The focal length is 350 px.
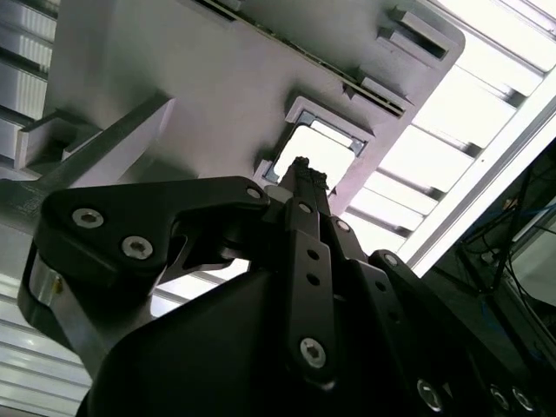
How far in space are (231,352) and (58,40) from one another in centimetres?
22.6

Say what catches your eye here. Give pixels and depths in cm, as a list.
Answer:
- cpu [326, 154]: 22.0 cm

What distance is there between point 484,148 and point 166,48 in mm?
220

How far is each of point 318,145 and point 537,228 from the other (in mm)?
1234

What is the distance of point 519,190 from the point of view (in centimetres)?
115.6

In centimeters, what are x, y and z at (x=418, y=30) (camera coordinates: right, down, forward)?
(7.2, -9.0, 17.4)

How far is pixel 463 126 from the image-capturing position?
230mm

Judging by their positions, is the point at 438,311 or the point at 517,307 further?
the point at 517,307

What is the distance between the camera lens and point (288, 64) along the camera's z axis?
20.7cm

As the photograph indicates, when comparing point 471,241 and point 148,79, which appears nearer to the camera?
point 148,79

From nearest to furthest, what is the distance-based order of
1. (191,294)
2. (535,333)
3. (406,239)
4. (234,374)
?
(234,374) < (406,239) < (191,294) < (535,333)

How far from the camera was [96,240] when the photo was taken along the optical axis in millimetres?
70

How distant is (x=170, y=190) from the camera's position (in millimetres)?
96

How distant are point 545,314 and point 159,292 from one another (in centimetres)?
161.4

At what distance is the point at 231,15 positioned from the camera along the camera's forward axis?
0.174m

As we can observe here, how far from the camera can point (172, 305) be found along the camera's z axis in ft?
1.084

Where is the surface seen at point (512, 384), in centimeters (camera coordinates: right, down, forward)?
(5.7, 4.3, 8.3)

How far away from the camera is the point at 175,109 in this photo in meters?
0.224
